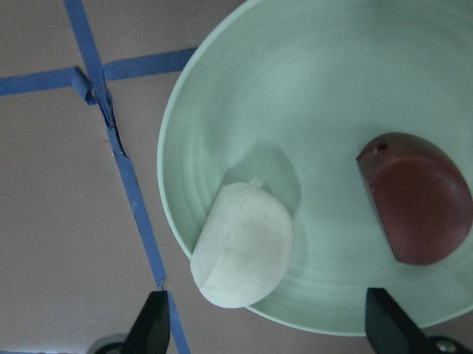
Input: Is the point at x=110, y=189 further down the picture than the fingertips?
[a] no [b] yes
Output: a
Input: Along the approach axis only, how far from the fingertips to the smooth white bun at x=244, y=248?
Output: 0.008 m
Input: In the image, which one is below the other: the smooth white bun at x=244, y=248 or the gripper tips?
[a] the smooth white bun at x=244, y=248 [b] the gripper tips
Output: b
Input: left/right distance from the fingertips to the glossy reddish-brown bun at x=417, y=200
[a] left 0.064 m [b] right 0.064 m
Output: b
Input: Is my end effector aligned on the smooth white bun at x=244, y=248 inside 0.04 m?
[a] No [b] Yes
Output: b
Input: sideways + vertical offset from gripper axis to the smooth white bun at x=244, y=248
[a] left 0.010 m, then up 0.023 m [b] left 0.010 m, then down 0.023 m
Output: a
